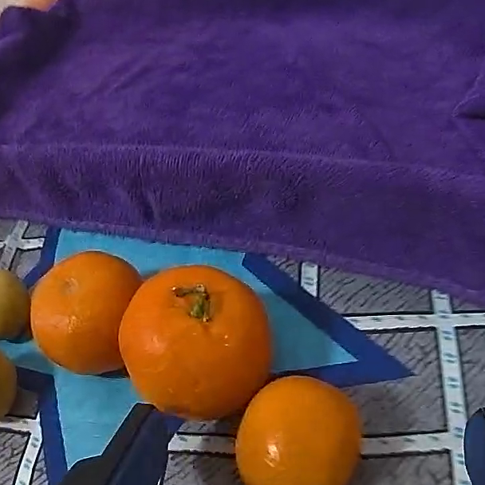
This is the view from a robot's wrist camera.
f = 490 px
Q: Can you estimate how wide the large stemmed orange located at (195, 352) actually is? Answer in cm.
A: 4.2
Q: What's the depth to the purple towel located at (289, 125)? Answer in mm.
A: 212
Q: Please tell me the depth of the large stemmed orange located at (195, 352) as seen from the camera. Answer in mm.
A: 119
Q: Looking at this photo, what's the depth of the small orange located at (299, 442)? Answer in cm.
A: 10.8
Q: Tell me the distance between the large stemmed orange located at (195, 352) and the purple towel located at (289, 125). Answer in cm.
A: 13.0
